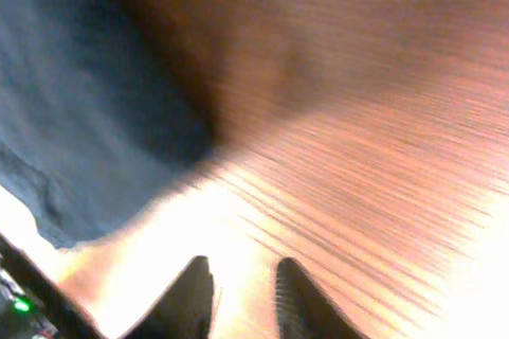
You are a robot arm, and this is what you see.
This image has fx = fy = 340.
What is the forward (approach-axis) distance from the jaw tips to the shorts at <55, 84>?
Still 7.6 cm.

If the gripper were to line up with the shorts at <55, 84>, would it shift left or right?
That's left.

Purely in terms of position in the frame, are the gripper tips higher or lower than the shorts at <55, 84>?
In the frame, the gripper tips appear lower than the shorts at <55, 84>.

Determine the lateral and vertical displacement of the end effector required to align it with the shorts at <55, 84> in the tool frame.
Go 8.3 cm to the left and 3.4 cm up.

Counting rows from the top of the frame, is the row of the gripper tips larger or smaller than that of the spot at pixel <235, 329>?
The row number is smaller for the gripper tips.

